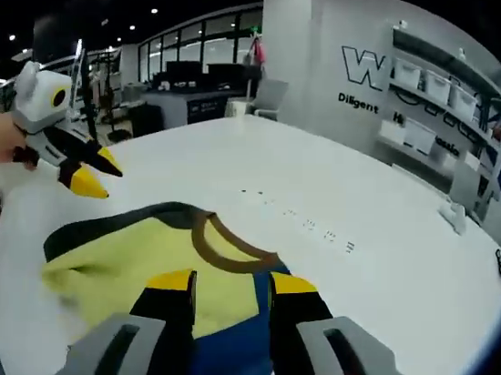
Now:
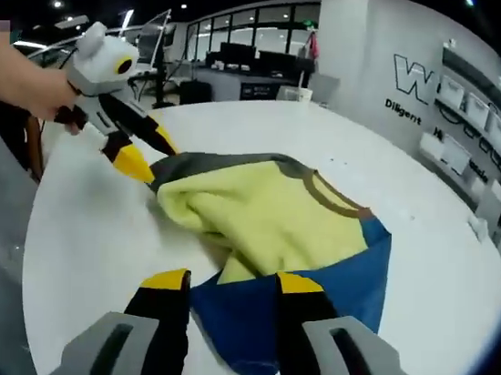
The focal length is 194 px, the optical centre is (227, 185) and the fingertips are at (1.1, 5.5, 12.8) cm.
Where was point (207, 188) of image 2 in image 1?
[82, 264]
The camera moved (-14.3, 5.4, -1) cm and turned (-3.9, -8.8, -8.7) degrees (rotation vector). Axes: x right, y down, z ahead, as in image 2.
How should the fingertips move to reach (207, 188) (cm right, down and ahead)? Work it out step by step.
Same point in image 1: (82, 264)
Lens distortion: too large to triangulate
Estimated depth ≈ 20.4 cm
Right of the camera = (x - centre x) × depth / focal length = (207 - 227) × 20.4 / 194 = -2.1 cm
Down from the camera = (y - centre y) × depth / focal length = (188 - 185) × 20.4 / 194 = 0.3 cm
Offset = (right, down, depth) - fingertips = (-2.1, 0.3, 20.4) - (1.1, 5.5, 12.8) = (-3.2, -5.2, 7.6) cm
If I closed now, would that point be between the fingertips? no
